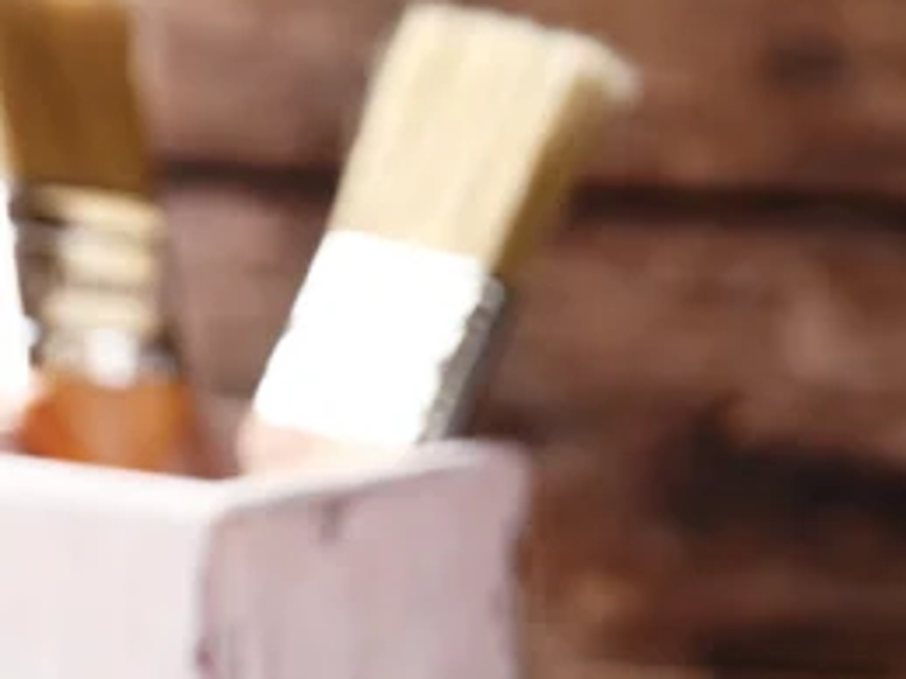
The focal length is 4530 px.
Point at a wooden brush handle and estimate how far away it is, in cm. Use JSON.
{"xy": [117, 425], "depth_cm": 84.9}
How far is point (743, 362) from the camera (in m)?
1.058
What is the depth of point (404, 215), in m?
0.849
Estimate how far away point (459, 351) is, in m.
0.845
